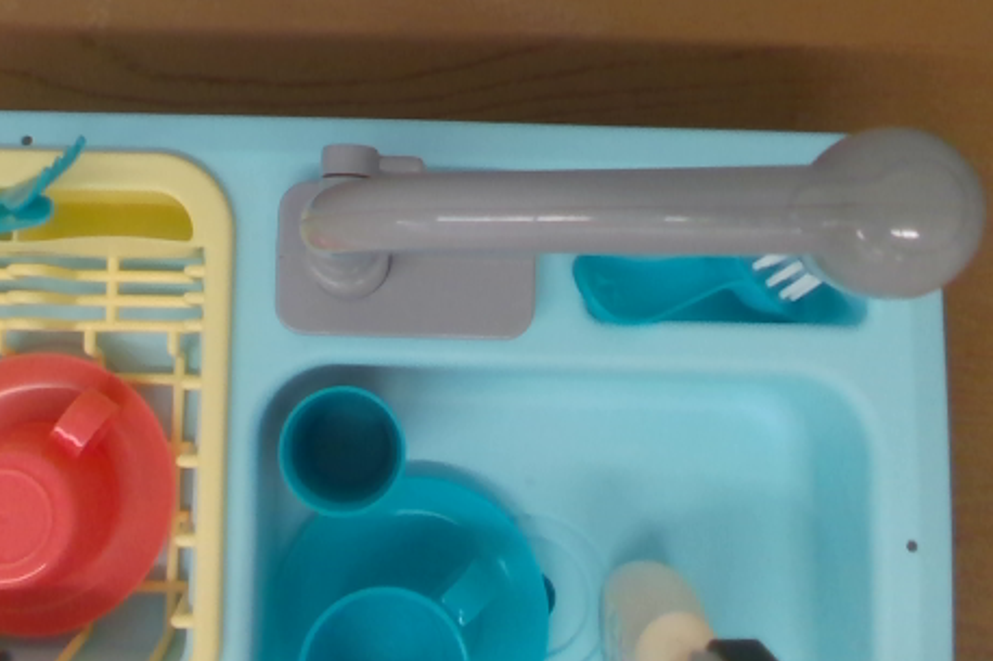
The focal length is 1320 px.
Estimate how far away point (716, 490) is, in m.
0.496
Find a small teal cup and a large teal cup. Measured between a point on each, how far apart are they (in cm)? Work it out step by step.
Small teal cup: at (343, 449), depth ~ 48.3 cm
Large teal cup: at (413, 601), depth ~ 47.1 cm
Offset in the image plane ~ 5.7 cm
Depth offset = 48.3 - 47.1 = 1.2 cm
Total distance = sqrt(offset in the image plane**2 + depth offset**2) = sqrt(5.7**2 + 1.2**2) = 5.8 cm
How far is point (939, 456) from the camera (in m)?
0.434
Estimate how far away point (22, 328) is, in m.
0.459
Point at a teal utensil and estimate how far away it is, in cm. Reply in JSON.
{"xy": [14, 209], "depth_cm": 41.5}
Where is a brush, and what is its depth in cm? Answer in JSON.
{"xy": [781, 276], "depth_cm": 44.9}
